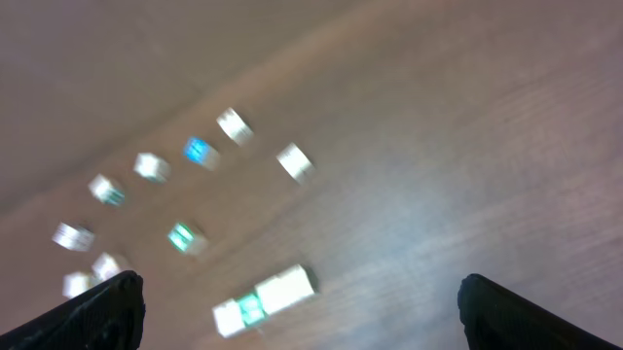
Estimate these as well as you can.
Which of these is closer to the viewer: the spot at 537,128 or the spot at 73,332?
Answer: The spot at 73,332.
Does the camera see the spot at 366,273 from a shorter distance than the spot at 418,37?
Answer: Yes.
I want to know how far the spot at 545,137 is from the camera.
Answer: Approx. 34.2 cm.
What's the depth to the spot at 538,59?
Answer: Approx. 37.3 cm.
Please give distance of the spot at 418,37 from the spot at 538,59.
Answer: Approx. 14.9 cm.
